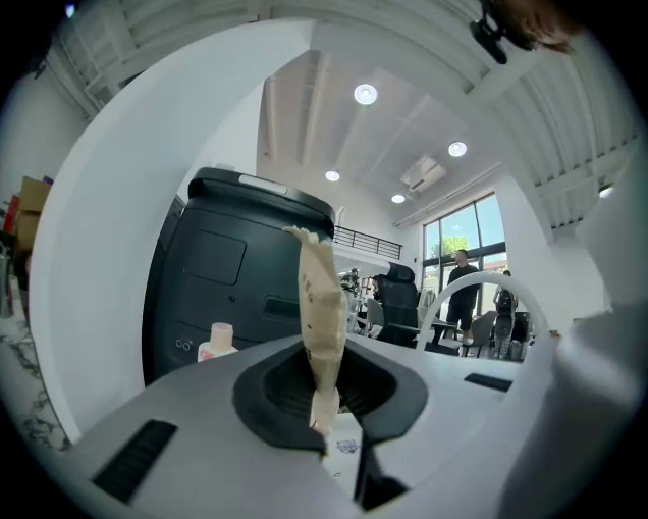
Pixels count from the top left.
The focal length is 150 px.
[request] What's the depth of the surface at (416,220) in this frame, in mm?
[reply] about 5971 mm
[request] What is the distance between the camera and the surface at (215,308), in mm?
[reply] about 333 mm
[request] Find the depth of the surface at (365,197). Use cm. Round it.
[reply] about 627 cm
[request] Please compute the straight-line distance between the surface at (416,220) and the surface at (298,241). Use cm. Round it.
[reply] about 704 cm
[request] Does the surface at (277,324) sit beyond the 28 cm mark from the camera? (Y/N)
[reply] Y
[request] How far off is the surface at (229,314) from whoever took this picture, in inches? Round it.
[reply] about 13 in
